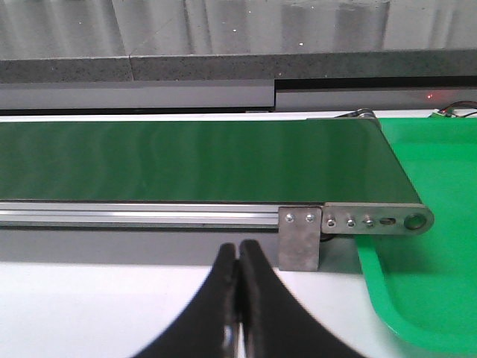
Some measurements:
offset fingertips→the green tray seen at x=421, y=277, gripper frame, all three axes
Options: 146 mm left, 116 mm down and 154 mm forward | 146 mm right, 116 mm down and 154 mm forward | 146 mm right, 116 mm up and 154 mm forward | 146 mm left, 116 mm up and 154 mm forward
146 mm right, 116 mm down and 154 mm forward
